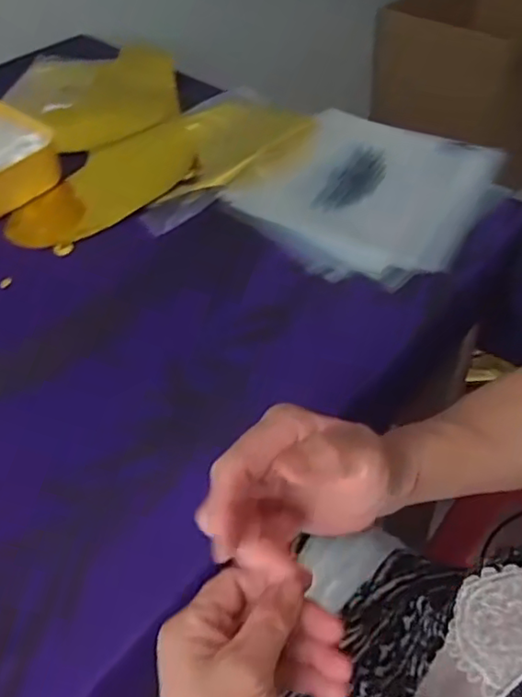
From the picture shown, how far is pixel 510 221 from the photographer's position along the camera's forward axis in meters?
0.612

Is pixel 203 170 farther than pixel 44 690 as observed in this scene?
Yes

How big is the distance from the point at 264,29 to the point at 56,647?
1.437m

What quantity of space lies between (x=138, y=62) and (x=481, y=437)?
0.680m

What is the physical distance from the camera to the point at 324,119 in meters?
0.697

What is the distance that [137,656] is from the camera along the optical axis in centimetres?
39.8

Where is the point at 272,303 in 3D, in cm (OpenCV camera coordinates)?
(1.1, -4.4, 56.5)

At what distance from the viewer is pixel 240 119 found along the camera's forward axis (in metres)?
0.718

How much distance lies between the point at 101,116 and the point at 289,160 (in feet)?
1.044

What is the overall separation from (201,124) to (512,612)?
617mm

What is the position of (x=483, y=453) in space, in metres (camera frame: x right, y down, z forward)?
(0.138, 0.064, 0.380)

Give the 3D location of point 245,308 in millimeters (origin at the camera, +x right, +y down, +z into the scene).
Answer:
(-14, -39, 564)

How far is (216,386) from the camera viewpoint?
1.794 ft

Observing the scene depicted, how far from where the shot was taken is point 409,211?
61.6 centimetres

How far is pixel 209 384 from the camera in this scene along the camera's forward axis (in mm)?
546

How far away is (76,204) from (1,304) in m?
0.188

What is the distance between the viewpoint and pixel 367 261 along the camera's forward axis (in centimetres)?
56.2

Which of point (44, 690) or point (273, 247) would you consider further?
point (273, 247)

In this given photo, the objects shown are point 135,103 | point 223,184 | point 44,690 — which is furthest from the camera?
point 135,103

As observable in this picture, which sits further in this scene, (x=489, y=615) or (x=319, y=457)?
(x=489, y=615)

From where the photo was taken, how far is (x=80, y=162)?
71.1 cm

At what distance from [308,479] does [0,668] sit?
24.0 cm

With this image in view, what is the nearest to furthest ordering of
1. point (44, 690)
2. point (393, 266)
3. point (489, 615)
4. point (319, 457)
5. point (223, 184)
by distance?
point (319, 457) < point (489, 615) < point (44, 690) < point (393, 266) < point (223, 184)
